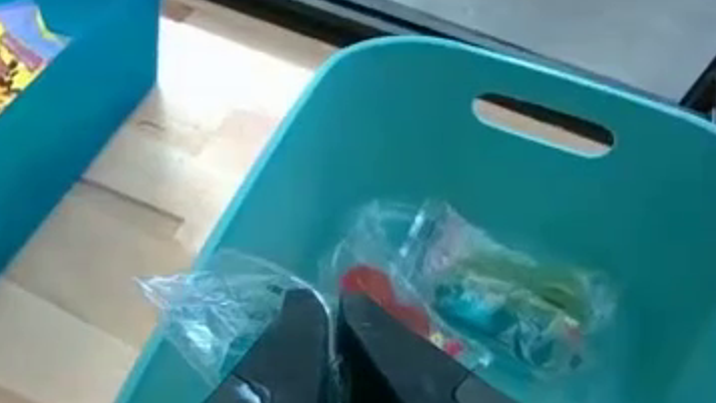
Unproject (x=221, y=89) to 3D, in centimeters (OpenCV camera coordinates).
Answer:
(-6.6, -5.4, 30.8)

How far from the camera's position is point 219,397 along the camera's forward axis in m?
0.067

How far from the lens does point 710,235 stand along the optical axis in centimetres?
21.8

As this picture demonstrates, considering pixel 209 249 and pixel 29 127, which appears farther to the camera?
pixel 29 127

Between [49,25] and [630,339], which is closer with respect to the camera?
[630,339]

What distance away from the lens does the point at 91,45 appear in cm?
23.2

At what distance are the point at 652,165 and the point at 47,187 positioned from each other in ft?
0.712

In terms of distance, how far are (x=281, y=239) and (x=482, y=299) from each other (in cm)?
7.5

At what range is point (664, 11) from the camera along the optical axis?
1.830m

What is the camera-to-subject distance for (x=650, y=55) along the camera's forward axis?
1712 mm

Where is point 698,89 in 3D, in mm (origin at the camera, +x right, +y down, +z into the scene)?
(162, -54, 335)

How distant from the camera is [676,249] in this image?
0.746 feet

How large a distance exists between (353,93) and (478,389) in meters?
0.161

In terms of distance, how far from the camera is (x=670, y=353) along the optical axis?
0.223 metres

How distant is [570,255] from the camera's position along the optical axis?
0.256 metres

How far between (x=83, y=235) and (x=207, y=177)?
5.7cm

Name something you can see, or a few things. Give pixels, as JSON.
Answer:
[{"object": "wrapper", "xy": [213, 309]}]

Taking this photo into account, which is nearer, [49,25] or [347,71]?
[347,71]
